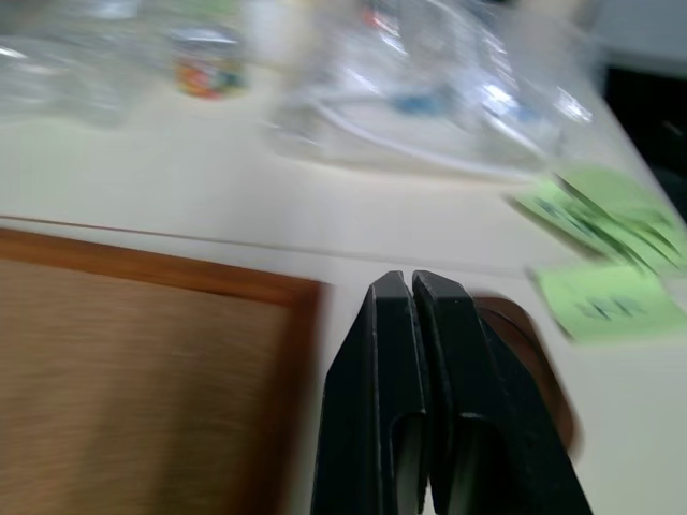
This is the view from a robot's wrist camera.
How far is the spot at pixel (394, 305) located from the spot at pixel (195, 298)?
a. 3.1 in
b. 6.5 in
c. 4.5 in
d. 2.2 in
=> b
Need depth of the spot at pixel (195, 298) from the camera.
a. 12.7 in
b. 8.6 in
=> b
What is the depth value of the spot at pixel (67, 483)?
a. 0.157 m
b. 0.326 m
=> a
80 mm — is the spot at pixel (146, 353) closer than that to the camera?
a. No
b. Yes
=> a
